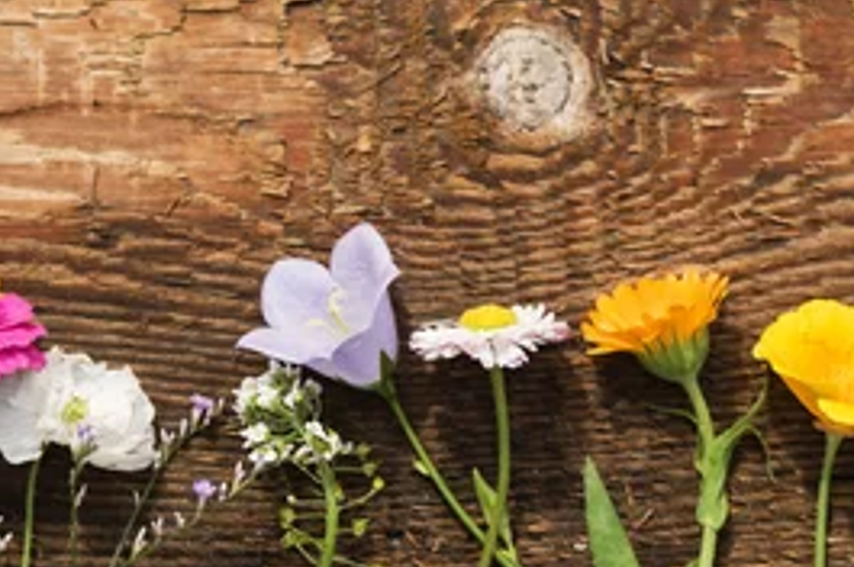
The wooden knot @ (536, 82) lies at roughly 0.67 meters from the camera.
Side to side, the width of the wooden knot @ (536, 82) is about 0.03 meters.
